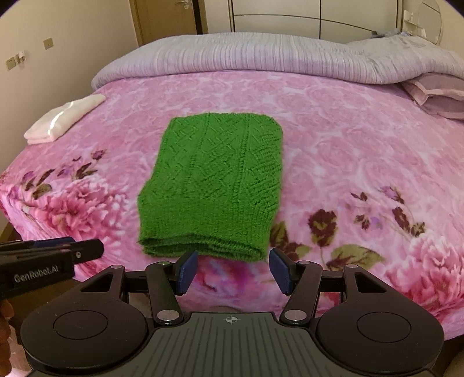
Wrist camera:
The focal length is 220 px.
The real width of the green knit is roughly 18.5 cm.
Seen from the camera, the green knit lies at a depth of 26.1 cm.
